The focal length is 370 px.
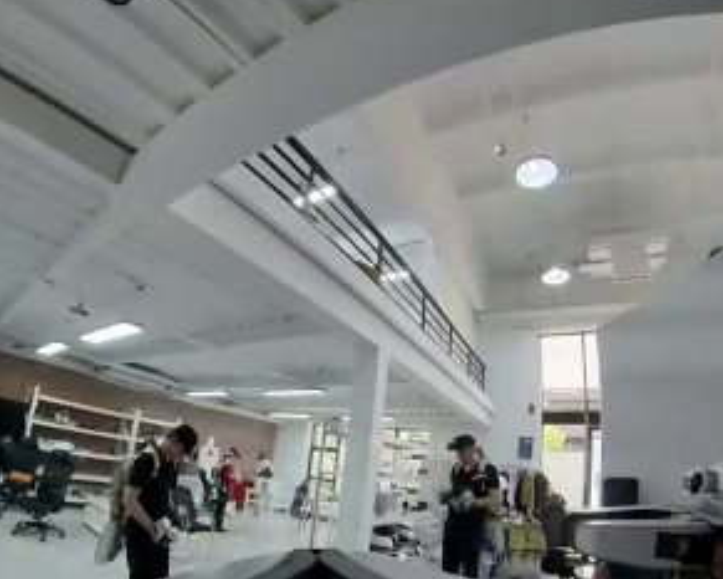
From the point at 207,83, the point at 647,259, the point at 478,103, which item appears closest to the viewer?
the point at 207,83

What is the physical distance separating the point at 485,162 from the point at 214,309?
452.3 cm

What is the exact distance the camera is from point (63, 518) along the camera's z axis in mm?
4042

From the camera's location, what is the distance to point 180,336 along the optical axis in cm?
447.6

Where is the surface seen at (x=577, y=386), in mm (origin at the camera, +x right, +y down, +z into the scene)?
(4305, 1755, 6836)

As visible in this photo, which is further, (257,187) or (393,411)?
(393,411)

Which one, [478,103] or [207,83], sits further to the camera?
[478,103]

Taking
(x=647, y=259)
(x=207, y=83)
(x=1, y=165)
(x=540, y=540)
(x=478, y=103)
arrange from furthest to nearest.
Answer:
1. (x=647, y=259)
2. (x=478, y=103)
3. (x=540, y=540)
4. (x=1, y=165)
5. (x=207, y=83)

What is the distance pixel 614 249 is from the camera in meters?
6.227

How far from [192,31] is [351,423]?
3138 mm

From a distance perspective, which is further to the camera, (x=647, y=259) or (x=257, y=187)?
(x=647, y=259)

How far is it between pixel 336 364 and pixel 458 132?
12.167 feet

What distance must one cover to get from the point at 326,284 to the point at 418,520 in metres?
3.132

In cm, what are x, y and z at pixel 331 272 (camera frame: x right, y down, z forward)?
(-22.5, -13.7, 289.1)

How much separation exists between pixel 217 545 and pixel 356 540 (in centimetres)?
310.5

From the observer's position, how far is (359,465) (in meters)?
3.136

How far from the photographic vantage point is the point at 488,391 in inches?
289.46

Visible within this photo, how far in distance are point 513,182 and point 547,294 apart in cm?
260.5

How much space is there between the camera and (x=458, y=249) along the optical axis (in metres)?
6.967

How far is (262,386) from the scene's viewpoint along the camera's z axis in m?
5.405

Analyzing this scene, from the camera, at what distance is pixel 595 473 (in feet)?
19.219

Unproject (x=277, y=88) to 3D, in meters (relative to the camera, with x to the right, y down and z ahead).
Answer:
(-0.280, -0.724, 1.276)

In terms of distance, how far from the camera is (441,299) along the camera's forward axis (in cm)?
621.5
